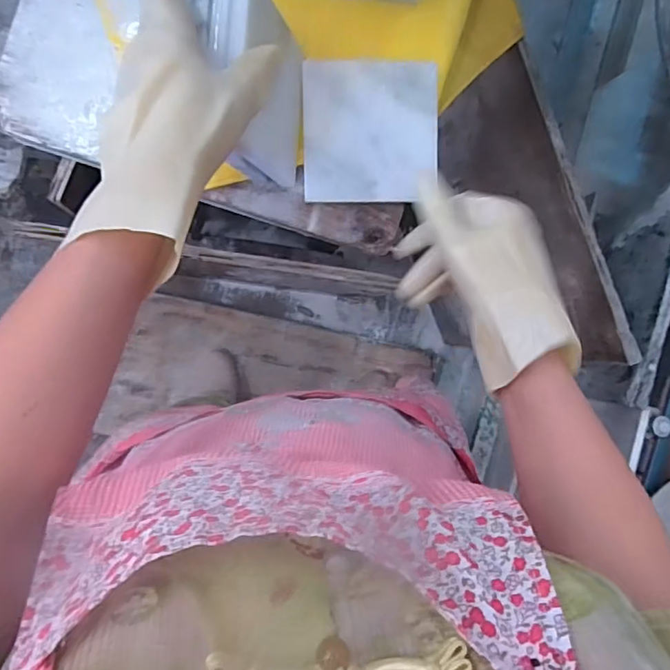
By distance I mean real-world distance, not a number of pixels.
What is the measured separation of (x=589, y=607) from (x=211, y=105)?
0.274 metres

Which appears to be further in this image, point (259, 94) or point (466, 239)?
point (466, 239)

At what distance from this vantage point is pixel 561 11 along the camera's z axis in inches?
47.15

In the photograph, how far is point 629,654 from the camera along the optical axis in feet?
0.554

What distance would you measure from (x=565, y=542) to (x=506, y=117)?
1.808 ft

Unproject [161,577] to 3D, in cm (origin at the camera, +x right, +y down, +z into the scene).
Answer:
(-5.4, 7.5, 16.9)

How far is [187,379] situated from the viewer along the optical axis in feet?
3.678

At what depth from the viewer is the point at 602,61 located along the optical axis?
1.067 metres

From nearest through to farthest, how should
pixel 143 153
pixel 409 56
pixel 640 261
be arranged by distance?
pixel 143 153 < pixel 409 56 < pixel 640 261

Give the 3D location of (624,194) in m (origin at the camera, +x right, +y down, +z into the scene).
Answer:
(0.722, -0.350, 1.365)

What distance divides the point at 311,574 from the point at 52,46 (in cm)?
40.0

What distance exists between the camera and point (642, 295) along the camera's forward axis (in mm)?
717

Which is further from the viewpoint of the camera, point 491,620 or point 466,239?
point 466,239

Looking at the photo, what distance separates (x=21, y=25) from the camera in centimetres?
38.5

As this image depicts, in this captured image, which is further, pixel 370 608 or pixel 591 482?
pixel 591 482

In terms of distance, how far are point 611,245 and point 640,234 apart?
79 mm

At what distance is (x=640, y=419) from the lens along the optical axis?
67.7 cm

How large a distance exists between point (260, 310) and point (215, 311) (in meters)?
0.096

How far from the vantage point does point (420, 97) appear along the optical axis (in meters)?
0.405

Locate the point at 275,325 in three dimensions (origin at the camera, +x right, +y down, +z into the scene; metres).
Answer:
(-0.128, -0.020, 1.177)

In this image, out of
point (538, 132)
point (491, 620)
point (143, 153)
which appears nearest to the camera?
point (491, 620)

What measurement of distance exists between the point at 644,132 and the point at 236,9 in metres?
1.262

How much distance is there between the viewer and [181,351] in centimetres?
112.3
